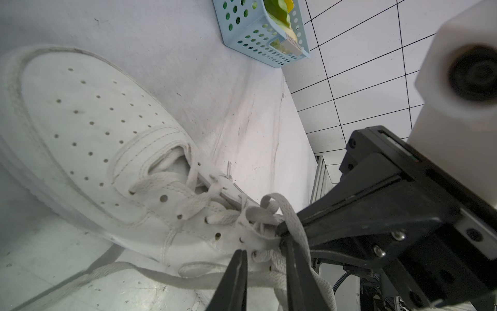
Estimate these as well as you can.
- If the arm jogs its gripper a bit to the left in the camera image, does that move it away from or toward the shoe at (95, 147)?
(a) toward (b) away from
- a
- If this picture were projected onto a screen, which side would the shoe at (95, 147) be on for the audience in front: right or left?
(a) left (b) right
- a
